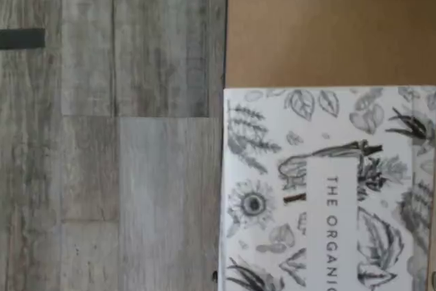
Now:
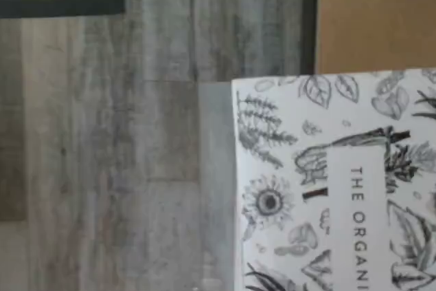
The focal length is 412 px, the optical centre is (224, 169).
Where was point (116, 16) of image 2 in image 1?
[35, 50]
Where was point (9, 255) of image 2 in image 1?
out of view
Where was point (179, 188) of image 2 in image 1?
[96, 230]
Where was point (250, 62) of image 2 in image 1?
[173, 96]
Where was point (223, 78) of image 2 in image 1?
[145, 113]
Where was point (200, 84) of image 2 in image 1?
[120, 119]
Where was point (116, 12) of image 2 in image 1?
[36, 46]
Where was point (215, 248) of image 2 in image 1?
out of view
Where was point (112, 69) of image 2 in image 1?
[29, 103]
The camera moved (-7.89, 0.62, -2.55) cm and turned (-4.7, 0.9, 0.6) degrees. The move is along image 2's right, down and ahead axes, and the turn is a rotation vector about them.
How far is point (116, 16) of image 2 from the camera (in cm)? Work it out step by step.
Same point in image 1: (35, 50)
Lens distortion: small
With the camera's turn undone = (35, 50) rotated by (4.7, -0.9, -0.6) degrees = (20, 13)
Shift in x = 20 - 116 = -96 px
Pixels from centre = 20 - 224 = -204 px
Depth = (focal length * move right - pixels from centre * move ahead) / shift = (412 * (-7.89) - (-204) * (-2.55)) / (-96) = (-3250.68 - 520.2) / (-96) = -3770.88 / (-96) = 39.3 cm
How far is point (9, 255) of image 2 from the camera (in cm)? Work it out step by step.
Same point in image 1: out of view, so can't triangulate
Depth ≈ 41.7 cm
